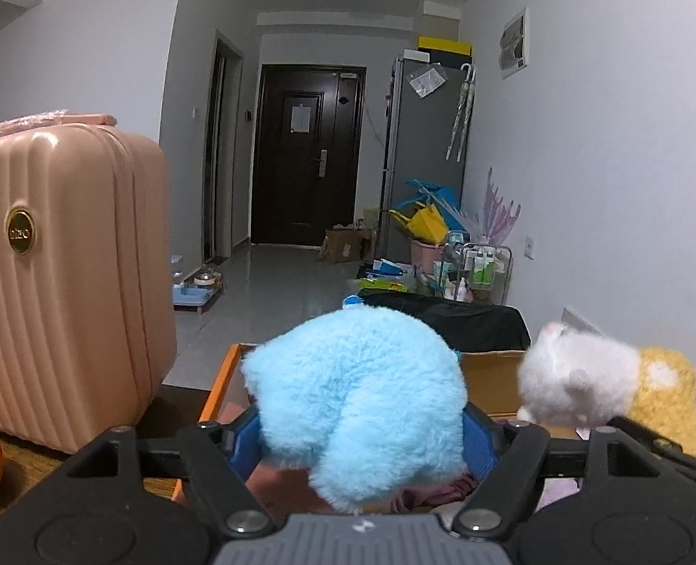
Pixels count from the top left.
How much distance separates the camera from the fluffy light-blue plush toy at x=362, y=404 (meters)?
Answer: Looks like 0.125 m.
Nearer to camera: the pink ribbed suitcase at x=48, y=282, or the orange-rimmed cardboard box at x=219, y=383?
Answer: The pink ribbed suitcase is nearer the lens.
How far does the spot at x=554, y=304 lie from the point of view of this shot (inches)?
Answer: Roughly 51.9 in from the viewpoint.
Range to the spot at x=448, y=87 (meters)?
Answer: Its depth is about 2.487 m.
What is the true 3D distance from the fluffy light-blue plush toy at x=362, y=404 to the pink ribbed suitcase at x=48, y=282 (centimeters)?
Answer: Just about 19.3 cm.
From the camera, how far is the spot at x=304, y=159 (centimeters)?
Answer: Somewhere near 433.5 cm.
